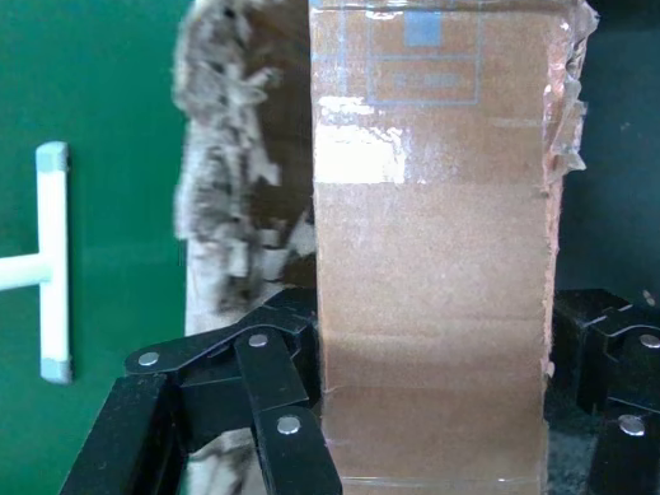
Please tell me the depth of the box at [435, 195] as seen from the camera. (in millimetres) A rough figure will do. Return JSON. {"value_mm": 121}
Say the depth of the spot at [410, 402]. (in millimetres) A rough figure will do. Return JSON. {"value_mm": 131}
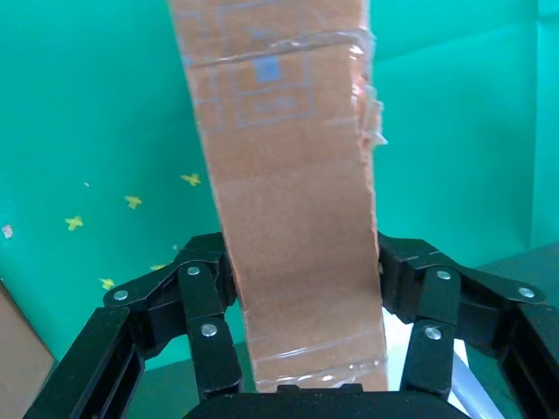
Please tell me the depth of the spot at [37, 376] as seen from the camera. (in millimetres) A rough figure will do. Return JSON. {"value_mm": 385}
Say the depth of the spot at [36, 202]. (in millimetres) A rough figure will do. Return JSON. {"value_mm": 340}
